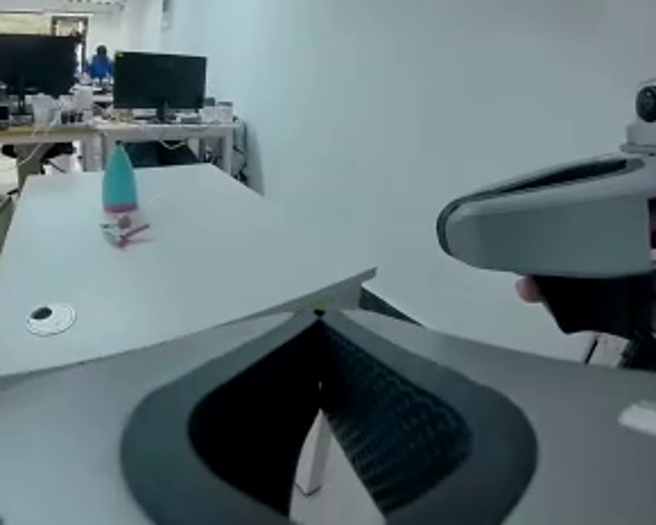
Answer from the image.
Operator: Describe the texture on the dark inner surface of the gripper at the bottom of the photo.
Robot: Ridged, repeating bumps
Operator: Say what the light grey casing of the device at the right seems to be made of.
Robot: It seems to be made of hard plastic.
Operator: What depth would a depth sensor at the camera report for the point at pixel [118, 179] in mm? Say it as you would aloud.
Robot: Six hundred forty-seven millimetres
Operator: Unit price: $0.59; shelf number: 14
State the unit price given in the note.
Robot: $0.59
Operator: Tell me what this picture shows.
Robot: A gripper's-eye view of an office with a white table holding a teal cone-shaped object and a small pink item, with desks and monitors in the background.
